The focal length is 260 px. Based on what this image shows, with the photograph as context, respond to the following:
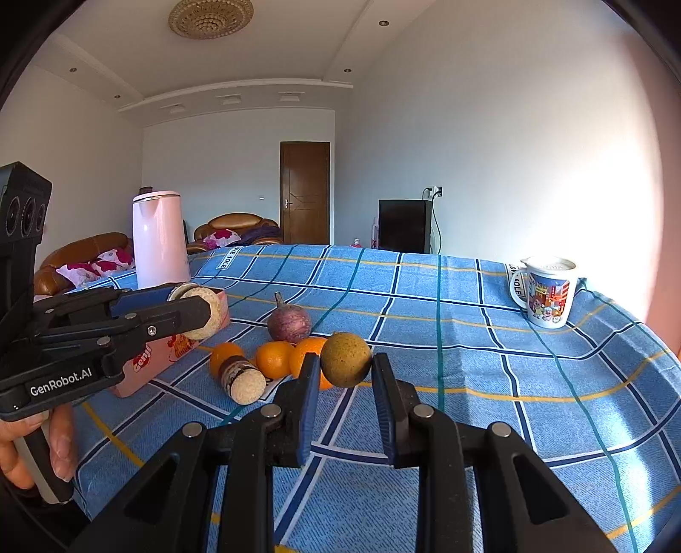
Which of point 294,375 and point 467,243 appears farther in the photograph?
point 467,243

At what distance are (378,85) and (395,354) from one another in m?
3.134

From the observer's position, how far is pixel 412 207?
171.9 centimetres

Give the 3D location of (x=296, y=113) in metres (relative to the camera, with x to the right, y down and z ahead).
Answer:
(-0.823, -3.147, 3.749)

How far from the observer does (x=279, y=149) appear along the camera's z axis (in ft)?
12.806

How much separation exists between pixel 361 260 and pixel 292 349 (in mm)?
307

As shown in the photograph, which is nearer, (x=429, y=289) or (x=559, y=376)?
(x=559, y=376)

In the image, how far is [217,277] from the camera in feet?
1.764

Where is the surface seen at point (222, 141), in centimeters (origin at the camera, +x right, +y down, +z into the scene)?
(-204.7, -256.2, 353.9)

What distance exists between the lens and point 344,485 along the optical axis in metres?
0.126

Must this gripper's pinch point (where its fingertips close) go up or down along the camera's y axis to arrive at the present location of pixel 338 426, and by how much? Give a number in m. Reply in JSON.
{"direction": "down", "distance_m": 0.062}

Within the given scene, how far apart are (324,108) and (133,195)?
3.642 m

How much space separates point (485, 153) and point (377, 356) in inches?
60.59

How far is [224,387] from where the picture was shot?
0.189 m

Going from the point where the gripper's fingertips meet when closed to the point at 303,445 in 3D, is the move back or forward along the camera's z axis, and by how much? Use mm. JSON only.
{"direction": "back", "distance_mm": 59}

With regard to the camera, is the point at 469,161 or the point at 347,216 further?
the point at 347,216

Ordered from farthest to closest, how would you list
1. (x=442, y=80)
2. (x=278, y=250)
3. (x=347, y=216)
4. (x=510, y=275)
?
(x=347, y=216) > (x=442, y=80) > (x=278, y=250) > (x=510, y=275)

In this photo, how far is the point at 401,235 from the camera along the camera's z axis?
1.916 meters

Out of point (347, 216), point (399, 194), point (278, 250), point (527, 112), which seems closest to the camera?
point (278, 250)

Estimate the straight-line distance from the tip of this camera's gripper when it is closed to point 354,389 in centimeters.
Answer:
10.0

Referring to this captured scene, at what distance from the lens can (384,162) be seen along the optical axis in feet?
7.951

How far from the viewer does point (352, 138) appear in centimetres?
327.2

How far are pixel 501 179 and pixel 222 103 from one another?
4223 millimetres

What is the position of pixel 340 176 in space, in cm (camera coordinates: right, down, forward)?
(-5.8, -191.8, 401.1)

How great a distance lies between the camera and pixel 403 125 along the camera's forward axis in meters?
1.946

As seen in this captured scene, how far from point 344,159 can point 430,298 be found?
153.90 inches

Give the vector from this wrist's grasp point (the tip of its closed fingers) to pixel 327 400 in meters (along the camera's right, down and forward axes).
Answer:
(-0.015, 0.053, 0.076)
